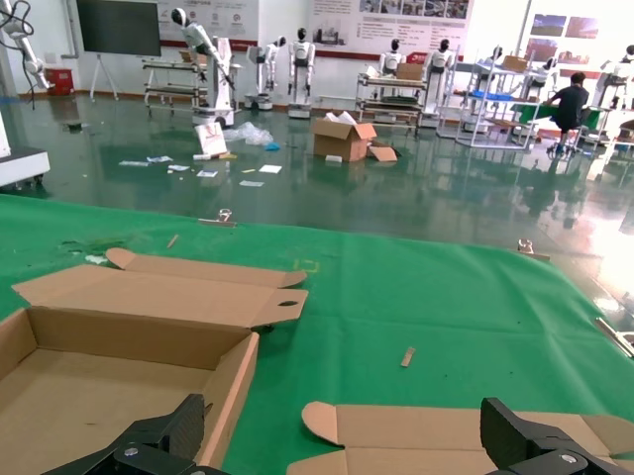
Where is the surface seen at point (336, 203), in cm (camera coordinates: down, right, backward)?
(-29.2, 13.7, -309.2)

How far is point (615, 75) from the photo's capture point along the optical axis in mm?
4407

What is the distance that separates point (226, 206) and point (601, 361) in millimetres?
2654

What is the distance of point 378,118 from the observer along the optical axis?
548.6 centimetres

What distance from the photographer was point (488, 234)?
278.8 cm

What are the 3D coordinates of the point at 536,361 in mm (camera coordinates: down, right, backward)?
(141, 252, -447)

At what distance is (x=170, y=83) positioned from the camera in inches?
229.38

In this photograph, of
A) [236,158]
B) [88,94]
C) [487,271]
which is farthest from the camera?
[88,94]

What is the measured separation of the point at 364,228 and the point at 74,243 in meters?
2.224

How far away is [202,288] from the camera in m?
0.513

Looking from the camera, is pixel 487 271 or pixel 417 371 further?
pixel 487 271

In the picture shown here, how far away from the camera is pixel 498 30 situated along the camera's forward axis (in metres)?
4.873

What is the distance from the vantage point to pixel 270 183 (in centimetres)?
339.9

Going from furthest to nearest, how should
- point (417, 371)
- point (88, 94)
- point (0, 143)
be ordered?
point (88, 94) > point (0, 143) > point (417, 371)

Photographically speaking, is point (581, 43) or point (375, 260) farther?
point (581, 43)

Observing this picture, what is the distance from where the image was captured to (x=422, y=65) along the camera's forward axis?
5.105m

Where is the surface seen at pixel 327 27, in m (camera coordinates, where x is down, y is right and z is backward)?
(-2.926, 0.114, -5.293)

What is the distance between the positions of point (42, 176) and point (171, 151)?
1.214 meters

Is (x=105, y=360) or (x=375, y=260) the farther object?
(x=375, y=260)

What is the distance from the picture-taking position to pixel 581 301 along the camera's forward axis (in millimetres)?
566

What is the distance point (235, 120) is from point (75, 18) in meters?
2.973

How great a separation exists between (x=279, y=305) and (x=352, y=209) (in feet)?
8.489

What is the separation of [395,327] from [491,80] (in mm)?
5100
